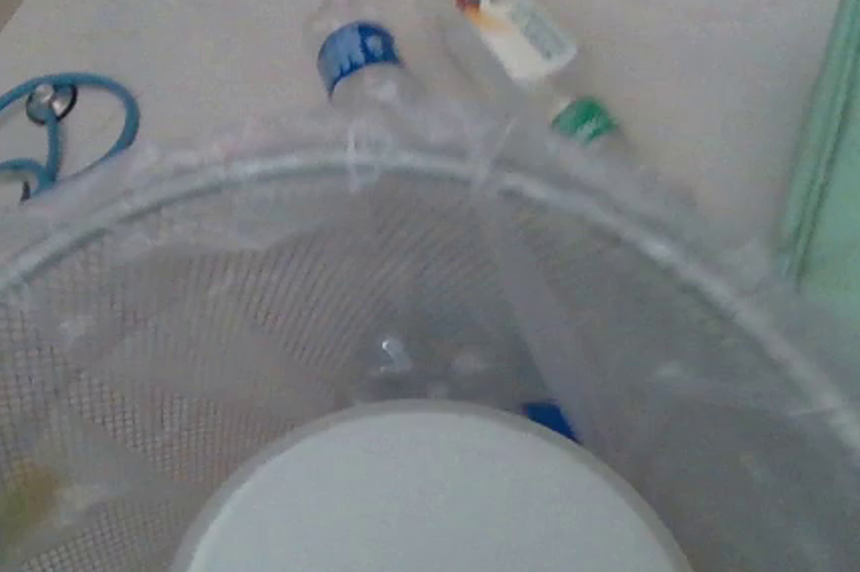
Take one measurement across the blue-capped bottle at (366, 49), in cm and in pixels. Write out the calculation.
Real span ~ 5.5 cm
Edges: (321, 76), (392, 34)
Apparent span = sqrt((392 - 321)**2 + (76 - 34)**2) = 82 px
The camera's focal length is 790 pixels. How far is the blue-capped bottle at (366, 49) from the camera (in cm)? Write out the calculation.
Distance from the camera = focal length * real span / apparent span = 790 * 5.5 / 82 = 53.0 cm
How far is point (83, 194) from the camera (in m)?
0.193
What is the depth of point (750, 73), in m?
0.486
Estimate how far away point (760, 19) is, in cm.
50.1
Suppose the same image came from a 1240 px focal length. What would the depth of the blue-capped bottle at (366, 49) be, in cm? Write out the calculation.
Distance from the camera = focal length * real span / apparent span = 1240 * 5.5 / 82 = 83.2 cm
